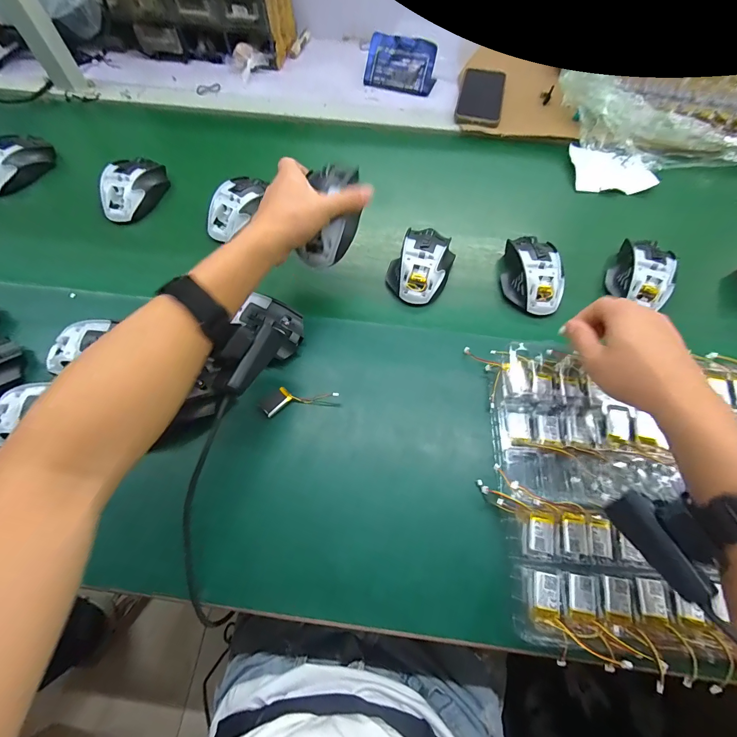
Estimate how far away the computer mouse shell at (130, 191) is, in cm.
50.1
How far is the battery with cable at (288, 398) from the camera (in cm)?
38.2
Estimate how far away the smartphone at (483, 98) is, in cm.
62.4
